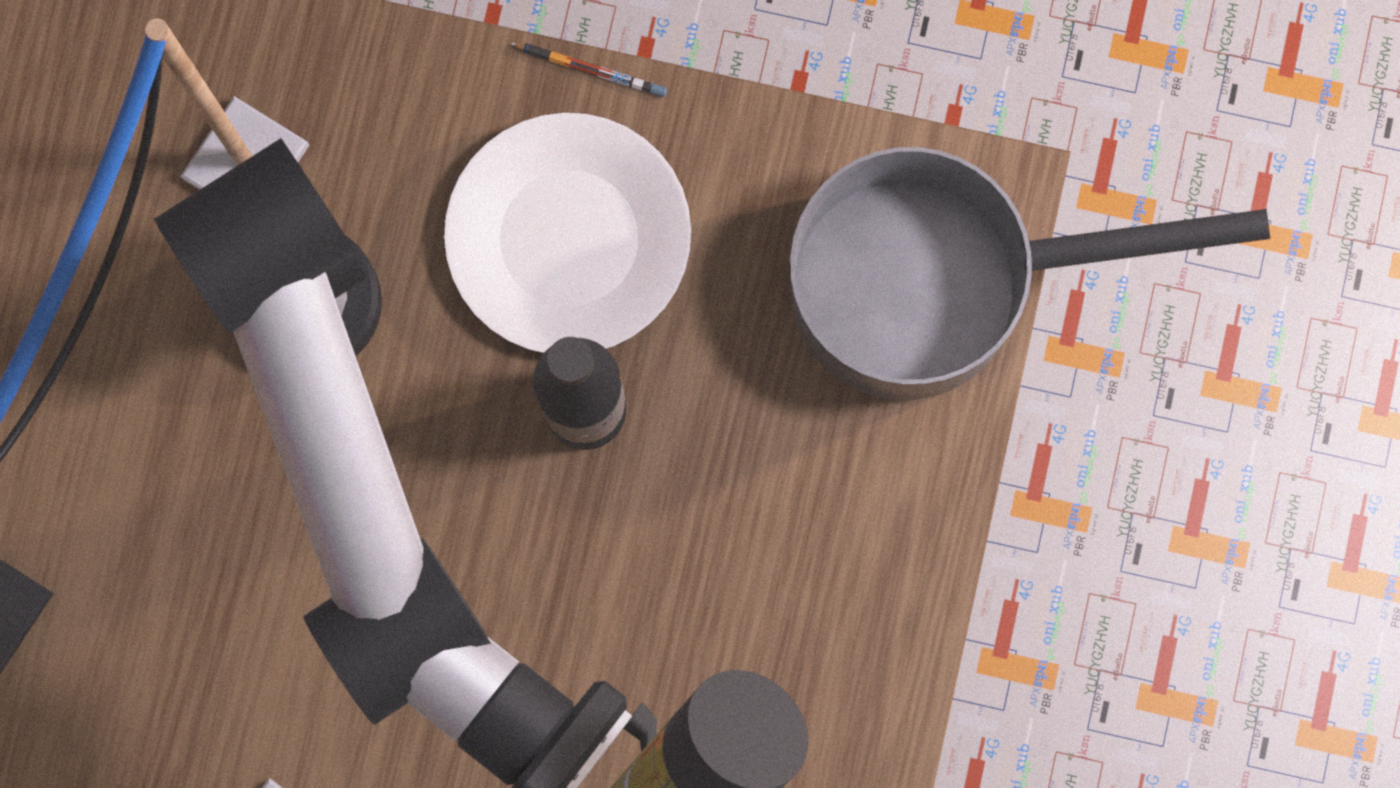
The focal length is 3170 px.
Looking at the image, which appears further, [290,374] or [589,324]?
[589,324]

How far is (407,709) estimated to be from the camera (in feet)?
7.500

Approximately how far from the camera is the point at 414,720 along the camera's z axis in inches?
89.95

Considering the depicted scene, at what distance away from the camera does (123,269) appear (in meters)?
2.335

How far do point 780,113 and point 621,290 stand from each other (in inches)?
7.01

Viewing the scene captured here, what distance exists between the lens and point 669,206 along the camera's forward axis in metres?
2.322

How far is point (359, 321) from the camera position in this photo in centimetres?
229.3

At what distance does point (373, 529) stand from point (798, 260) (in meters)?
0.529

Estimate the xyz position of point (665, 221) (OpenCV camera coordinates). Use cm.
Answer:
(-2.5, -12.6, 232.3)

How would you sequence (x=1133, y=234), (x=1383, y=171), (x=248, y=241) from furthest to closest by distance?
(x=1383, y=171), (x=1133, y=234), (x=248, y=241)

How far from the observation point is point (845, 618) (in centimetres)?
229.3

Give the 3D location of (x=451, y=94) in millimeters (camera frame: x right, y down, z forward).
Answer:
(-184, -222, 2353)

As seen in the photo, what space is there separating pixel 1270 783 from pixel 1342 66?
738mm

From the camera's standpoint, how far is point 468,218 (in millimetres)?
2323

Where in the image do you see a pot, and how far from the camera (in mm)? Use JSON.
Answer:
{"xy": [940, 268], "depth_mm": 2327}

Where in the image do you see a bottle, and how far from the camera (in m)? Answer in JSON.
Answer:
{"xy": [580, 393], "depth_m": 2.138}

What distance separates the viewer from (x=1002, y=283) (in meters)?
2.325

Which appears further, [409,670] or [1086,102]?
[1086,102]

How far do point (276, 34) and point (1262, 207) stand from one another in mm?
1255
